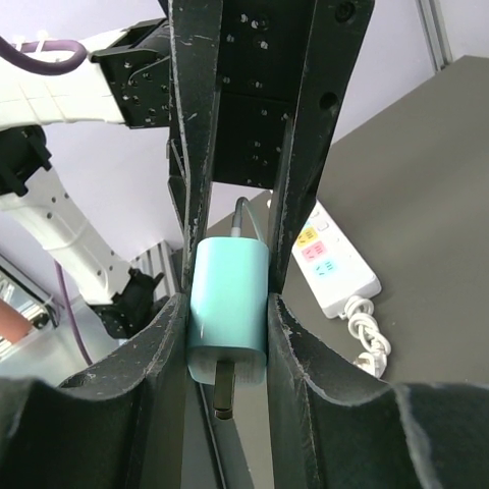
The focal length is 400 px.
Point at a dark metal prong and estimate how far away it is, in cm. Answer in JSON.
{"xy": [223, 392], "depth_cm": 12.2}
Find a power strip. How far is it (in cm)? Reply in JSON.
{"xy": [332, 265], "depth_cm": 54.3}
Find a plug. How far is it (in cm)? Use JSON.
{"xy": [228, 306], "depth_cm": 12.9}
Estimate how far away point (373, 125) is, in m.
0.803
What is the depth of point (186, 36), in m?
0.151
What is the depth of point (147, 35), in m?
0.288
